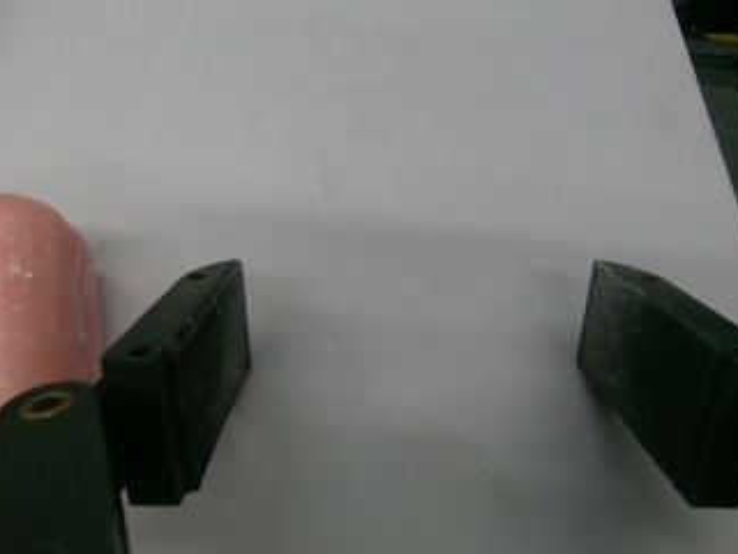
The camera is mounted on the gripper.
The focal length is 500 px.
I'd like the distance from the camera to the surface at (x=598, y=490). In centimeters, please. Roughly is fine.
Maybe 9 centimeters.
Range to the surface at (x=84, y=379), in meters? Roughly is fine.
The surface at (x=84, y=379) sits about 0.08 meters away.
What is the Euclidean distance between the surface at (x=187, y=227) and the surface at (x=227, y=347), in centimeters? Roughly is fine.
Just about 5 centimeters.
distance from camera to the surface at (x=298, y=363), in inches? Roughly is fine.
Roughly 4 inches.
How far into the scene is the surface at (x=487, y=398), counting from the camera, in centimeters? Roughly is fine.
10 centimeters or so.
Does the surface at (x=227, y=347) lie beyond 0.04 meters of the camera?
Yes.
